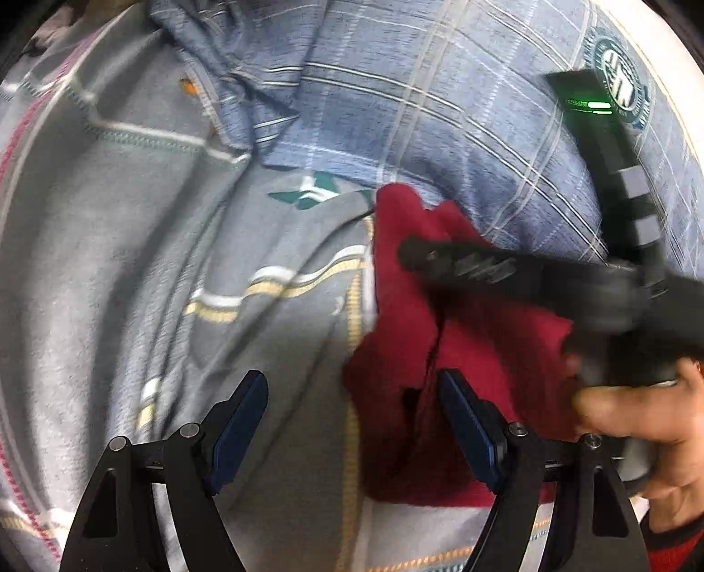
Looking through the camera, the spot at (342, 405) is about 5.5 in away.
The spot at (322, 471) lies at a distance from the spot at (313, 532) of about 1.3 in.
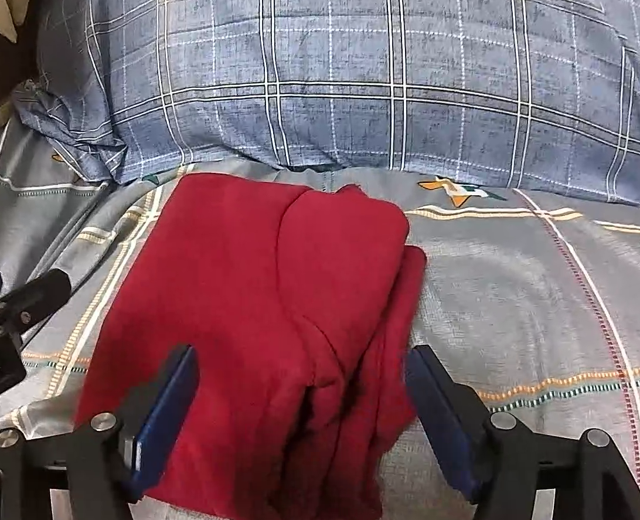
Looking through the camera, the spot at (233, 396) is about 6.4 in away.
The spot at (554, 217) lies at a distance from the spot at (233, 396) of about 13.7 in.
